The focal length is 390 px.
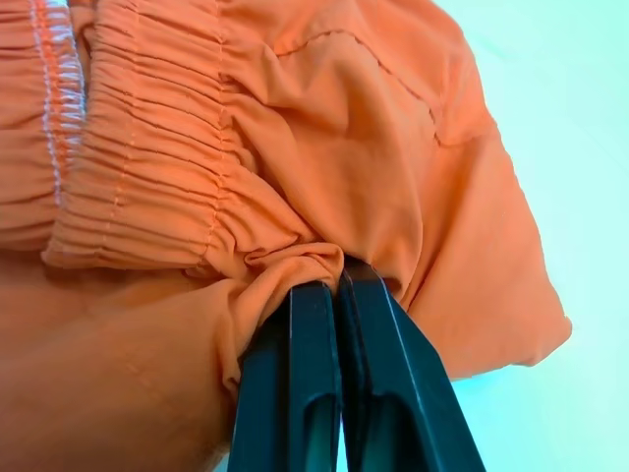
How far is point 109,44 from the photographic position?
0.244 ft

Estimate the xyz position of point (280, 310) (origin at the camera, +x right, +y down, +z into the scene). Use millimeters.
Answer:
(-5, 14, 70)

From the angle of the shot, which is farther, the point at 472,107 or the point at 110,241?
the point at 472,107

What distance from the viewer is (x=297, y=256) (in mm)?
82

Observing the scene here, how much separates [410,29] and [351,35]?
0.074ft

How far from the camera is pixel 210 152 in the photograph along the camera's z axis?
0.271ft

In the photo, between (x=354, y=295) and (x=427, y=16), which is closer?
(x=354, y=295)

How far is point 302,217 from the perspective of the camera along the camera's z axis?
8.9cm

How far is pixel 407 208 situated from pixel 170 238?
0.05m

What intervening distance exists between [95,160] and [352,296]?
5.3 centimetres

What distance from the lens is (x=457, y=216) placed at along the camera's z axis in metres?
0.10

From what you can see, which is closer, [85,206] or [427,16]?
[85,206]

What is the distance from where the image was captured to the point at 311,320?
0.07m

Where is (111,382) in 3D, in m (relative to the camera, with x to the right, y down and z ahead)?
(-0.034, 0.025, 0.065)

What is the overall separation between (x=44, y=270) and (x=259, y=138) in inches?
2.04

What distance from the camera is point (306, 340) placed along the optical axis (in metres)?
0.06

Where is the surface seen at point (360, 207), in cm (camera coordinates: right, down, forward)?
(1.2, -0.6, 8.8)

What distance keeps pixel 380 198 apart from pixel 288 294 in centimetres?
3.2

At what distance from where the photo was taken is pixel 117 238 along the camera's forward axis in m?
0.07

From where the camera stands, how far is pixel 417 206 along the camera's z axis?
90 mm

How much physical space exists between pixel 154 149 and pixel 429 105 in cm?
7.1
